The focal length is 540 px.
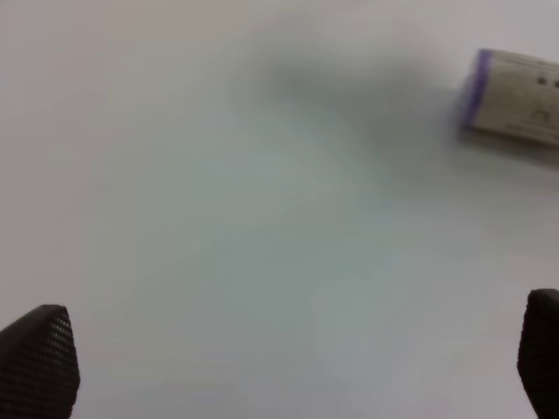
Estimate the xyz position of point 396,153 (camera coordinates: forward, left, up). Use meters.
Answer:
(0.461, -0.099, 0.047)

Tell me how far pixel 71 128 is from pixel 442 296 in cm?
33.3

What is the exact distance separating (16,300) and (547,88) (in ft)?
1.38

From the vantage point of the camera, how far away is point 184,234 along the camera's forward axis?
1.362 ft

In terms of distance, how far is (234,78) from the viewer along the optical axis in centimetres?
51.0

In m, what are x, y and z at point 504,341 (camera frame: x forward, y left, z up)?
(0.371, -0.152, -0.090)

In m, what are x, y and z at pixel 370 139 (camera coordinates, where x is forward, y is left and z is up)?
(0.470, -0.079, 0.061)

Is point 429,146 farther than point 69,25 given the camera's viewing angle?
No

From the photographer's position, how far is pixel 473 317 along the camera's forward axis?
1.248 ft

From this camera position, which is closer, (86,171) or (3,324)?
(3,324)

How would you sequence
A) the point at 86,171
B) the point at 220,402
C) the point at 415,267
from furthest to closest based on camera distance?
the point at 86,171, the point at 415,267, the point at 220,402

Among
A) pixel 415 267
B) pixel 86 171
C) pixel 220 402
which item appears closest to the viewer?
pixel 220 402

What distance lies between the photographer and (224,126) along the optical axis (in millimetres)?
477

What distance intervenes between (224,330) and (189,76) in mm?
253

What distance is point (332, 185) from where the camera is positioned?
17.41 inches

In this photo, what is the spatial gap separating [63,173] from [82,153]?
23 mm

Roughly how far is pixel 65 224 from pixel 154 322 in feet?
0.36

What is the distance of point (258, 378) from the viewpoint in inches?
13.98

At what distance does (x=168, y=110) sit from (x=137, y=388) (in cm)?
24.3

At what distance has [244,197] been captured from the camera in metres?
0.43

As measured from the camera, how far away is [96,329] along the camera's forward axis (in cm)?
37.2

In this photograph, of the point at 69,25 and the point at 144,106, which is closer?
the point at 144,106

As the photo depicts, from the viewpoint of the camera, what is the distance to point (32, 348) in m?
0.10
